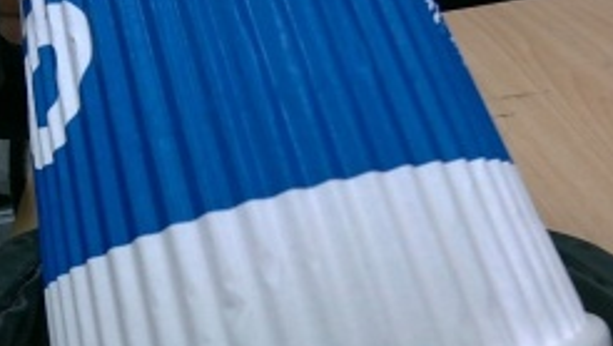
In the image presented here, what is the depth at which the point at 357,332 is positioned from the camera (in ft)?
0.172

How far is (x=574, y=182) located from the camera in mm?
293

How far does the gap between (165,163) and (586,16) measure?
480 mm

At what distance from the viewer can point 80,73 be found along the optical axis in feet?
0.200

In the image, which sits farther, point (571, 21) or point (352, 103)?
point (571, 21)

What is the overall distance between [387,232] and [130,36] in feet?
0.116

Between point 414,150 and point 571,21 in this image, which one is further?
point 571,21

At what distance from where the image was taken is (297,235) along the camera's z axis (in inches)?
2.10

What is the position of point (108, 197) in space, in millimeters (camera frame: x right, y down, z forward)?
(-21, 3, 57)

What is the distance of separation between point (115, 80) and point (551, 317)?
55mm

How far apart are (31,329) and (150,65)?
4.0cm

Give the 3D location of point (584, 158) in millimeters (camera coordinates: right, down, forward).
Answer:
(148, -7, 311)

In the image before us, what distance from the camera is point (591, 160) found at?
0.308 m

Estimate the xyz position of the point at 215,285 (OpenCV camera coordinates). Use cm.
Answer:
(-0.9, 1.1, 5.2)

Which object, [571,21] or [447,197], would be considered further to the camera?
[571,21]

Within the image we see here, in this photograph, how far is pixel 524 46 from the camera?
1.396 feet

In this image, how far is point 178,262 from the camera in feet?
0.175

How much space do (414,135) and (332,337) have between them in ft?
0.076

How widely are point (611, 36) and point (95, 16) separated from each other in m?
0.448

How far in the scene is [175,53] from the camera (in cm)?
5.9

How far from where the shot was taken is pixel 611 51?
40.9 cm
